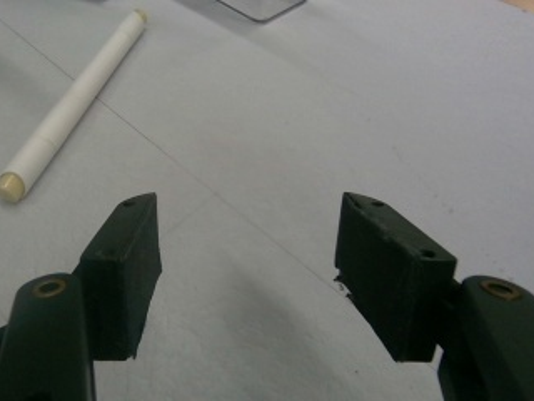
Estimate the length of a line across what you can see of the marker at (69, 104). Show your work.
True span: about 1.2 cm
Edge pixels: (62, 99), (83, 114)
Span in the image = sqrt((83 - 62)^2 + (114 - 99)^2) = 26 px
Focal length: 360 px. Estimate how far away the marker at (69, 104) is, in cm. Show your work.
Depth = focal length * true span / span in the image = 360 * 1.2 / 26 = 16.6 cm
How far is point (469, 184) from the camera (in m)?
0.176
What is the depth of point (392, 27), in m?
0.254
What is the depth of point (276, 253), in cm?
14.8
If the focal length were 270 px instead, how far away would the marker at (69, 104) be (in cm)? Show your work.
Depth = focal length * true span / span in the image = 270 * 1.2 / 26 = 12.5 cm
